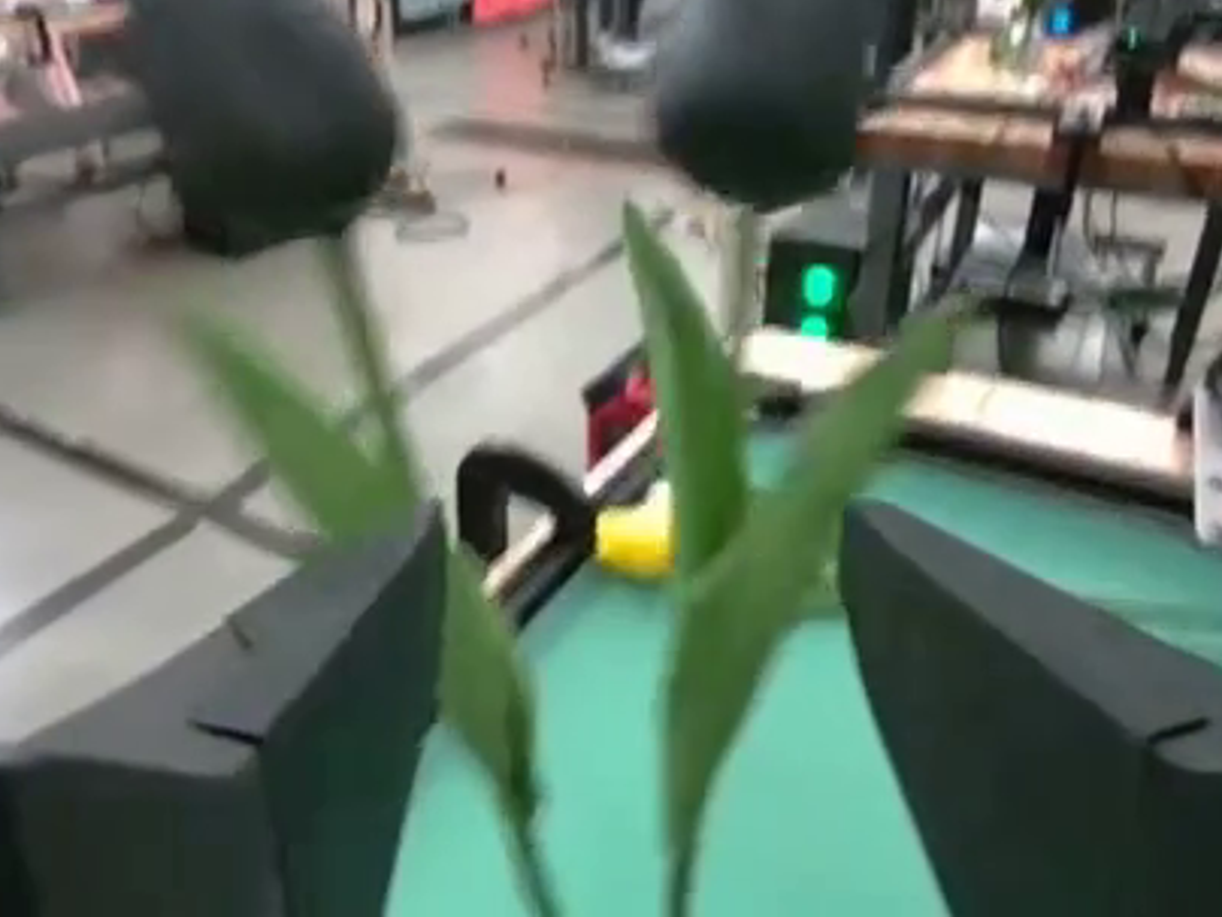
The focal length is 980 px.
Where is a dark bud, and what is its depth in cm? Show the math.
Position in the image: (273, 110)
Edge pixels: (154, 126), (365, 44)
Span in pixels = √((365 − 154)² + (126 − 44)²) = 226 px
True span ≈ 3.2 cm
Distance = focal length × true span ÷ span in pixels = 980 × 3.2 ÷ 226 = 13.9 cm
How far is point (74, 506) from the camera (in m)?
2.04
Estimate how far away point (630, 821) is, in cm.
38.6
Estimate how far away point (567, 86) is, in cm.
541.0
